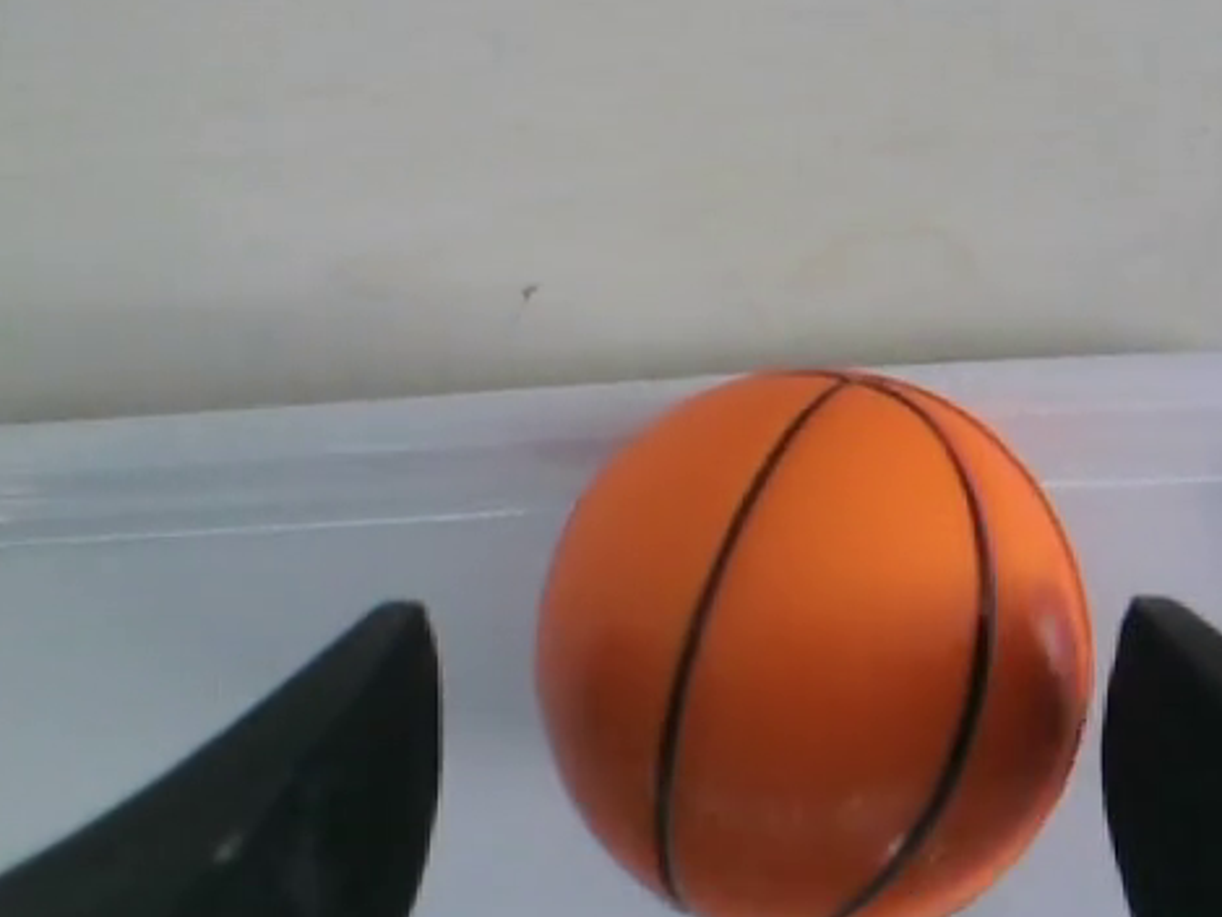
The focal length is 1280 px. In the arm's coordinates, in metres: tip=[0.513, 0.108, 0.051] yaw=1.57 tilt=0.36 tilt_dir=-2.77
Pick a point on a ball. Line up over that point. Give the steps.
Ball: pixel (816, 655)
Where the gripper would land: (774, 695)
Gap right in the image ~ 0.005 m
Gap up in the image ~ 0.006 m
Image right, in the arm's axes = (cos(yaw), sin(yaw)) = (cos(1.57), sin(1.57)) = (0.001, 1.000)
Image up, in the arm's axes = (-sin(yaw), cos(yaw)) = (-1.000, 0.001)
Move = gap right * image right + gap up * image up = 0.005 * (0.001, 1.000) + 0.006 * (-1.000, 0.001) = (-0.006, 0.005) m
Goal = tip + move = (0.513, 0.108) + (-0.006, 0.005) = (0.507, 0.113) m
Length of the move = sqrt((-0.006)**2 + 0.005**2) = 0.008 m
Lined up to begin with (within 0.02 m)? 0.008 < 0.02, so yes
